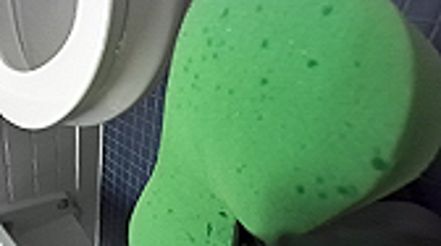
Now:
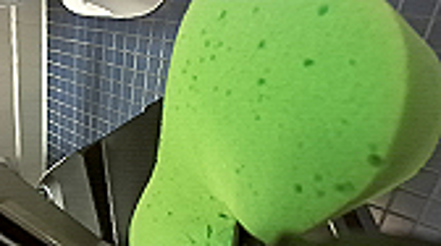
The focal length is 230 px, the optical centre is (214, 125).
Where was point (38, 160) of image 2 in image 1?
[94, 192]
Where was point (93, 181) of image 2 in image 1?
out of view
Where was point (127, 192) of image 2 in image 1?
out of view
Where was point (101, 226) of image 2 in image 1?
out of view
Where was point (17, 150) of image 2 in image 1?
[76, 185]
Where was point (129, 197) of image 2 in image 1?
out of view
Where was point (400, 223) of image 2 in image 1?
out of view
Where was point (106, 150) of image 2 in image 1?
out of view
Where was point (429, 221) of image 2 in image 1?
out of view
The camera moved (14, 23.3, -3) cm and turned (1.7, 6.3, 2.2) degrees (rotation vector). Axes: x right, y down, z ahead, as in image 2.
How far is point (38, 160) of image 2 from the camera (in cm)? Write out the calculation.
Match in image 1: (94, 192)
Lens distortion: small
Corrected for the turn = (94, 192) rotated by (-1.7, -6.3, -2.2) degrees = (61, 210)
Disparity in y = 210 − 160 = 50 px
Pixels from centre = 210 − 125 = 85 px
Depth = (focal length × move down − pixels from centre × move ahead) / disparity = (230 × 23.3 − 85 × (-3)) / 50 = (5359 − (-255)) / 50 = 5614 / 50 = 112.3 cm
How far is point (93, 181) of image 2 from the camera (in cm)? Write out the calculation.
Match in image 1: out of view, so can't triangulate
Depth ≈ 47.3 cm
